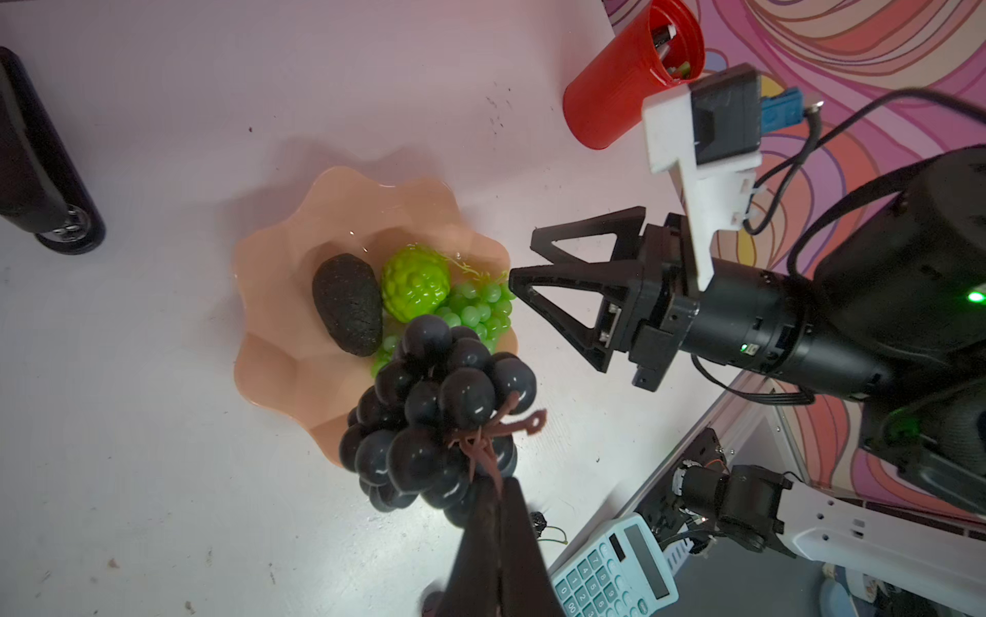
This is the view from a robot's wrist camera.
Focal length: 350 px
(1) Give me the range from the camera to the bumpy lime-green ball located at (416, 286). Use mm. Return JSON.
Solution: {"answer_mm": 310}
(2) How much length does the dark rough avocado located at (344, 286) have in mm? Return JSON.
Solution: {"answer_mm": 88}
